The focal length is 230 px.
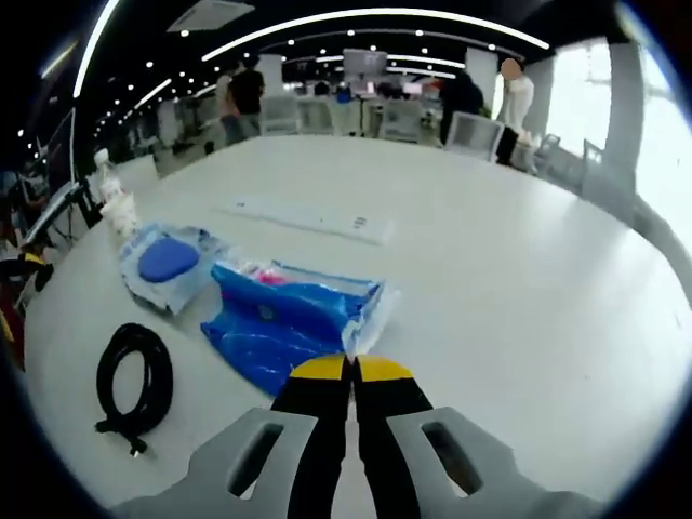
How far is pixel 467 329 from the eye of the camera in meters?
0.162

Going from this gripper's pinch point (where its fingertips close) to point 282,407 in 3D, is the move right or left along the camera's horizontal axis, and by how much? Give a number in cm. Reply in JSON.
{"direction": "left", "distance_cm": 3.4}

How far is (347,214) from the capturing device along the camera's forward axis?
0.988ft

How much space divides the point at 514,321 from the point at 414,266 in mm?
115

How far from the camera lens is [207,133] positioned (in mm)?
3481

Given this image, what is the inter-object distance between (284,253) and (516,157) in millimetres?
2697

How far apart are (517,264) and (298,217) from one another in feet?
0.938

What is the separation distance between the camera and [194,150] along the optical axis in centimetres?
351.9

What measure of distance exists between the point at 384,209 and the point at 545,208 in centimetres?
40.0

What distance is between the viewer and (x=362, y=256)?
0.234 m

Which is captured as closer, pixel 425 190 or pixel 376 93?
pixel 425 190

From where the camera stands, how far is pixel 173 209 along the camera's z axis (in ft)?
1.120

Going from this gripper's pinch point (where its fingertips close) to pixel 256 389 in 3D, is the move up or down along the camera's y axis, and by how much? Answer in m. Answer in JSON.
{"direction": "down", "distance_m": 0.035}

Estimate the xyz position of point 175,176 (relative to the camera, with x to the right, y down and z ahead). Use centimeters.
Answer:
(-54.1, -24.3, 52.9)

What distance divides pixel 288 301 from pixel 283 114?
2.773 metres

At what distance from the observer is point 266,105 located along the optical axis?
215.8 centimetres

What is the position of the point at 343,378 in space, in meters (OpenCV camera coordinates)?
(-0.003, 0.049, 0.082)

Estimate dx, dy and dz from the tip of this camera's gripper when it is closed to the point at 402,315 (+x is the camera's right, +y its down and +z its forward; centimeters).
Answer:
(3.1, -0.7, 4.9)

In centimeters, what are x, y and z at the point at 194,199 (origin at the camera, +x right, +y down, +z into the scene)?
(-30.8, -11.0, 36.8)

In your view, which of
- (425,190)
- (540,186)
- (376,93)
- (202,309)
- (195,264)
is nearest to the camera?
(202,309)

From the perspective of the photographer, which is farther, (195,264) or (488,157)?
(488,157)

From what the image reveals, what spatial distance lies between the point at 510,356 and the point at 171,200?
0.606 meters

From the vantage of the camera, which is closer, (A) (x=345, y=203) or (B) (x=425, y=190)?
(A) (x=345, y=203)

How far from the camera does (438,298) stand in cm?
19.0

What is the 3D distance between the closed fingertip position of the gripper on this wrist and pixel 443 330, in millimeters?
72

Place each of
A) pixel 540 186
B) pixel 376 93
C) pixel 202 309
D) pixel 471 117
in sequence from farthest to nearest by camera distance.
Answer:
pixel 376 93 → pixel 471 117 → pixel 540 186 → pixel 202 309

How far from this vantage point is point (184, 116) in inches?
124.91
